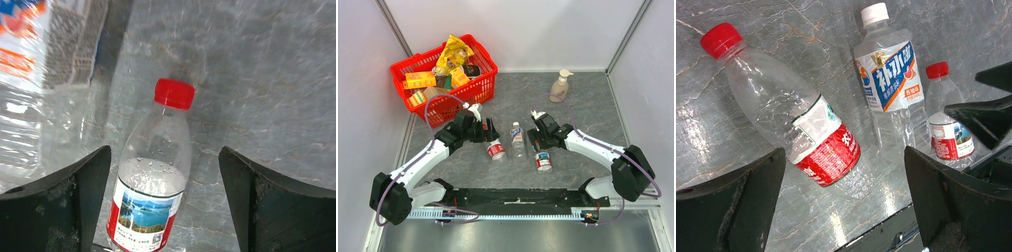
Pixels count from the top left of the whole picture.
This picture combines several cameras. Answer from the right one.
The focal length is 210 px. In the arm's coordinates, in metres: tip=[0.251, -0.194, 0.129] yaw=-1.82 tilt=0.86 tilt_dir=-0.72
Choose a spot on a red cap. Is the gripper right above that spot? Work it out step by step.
Red cap: pixel (722, 39)
Going straight down, the gripper lands at: (814, 139)
Offset right in the image ≈ -0.075 m
Offset up in the image ≈ 0.089 m
Image right, in the arm's axes = (cos(yaw), sin(yaw)) = (cos(-1.82), sin(-1.82)) = (-0.247, -0.969)
Image up, in the arm's axes = (-sin(yaw), cos(yaw)) = (0.969, -0.247)
Move = offset right · image right + offset up · image up = -0.075 · (-0.247, -0.969) + 0.089 · (0.969, -0.247) = (0.105, 0.051) m
New position = tip + move = (0.251, -0.194) + (0.105, 0.051) = (0.356, -0.143) m
Distance to move = √(0.105² + 0.051²) = 0.117 m
Lined up (within 0.02 m)? 0.117 ≥ 0.02, so no
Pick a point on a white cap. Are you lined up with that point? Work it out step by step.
White cap: pixel (875, 13)
Going straight down, the gripper lands at: (814, 139)
Offset right in the image ≈ 0.076 m
Offset up in the image ≈ 0.136 m
Image right, in the arm's axes = (cos(yaw), sin(yaw)) = (cos(-1.82), sin(-1.82)) = (-0.247, -0.969)
Image up, in the arm's axes = (-sin(yaw), cos(yaw)) = (0.969, -0.247)
Move = offset right · image right + offset up · image up = 0.076 · (-0.247, -0.969) + 0.136 · (0.969, -0.247) = (0.113, -0.107) m
New position = tip + move = (0.251, -0.194) + (0.113, -0.107) = (0.364, -0.301) m
Distance to move = √(0.113² + (-0.107)²) = 0.156 m
Lined up (within 0.02 m)? 0.156 ≥ 0.02, so no
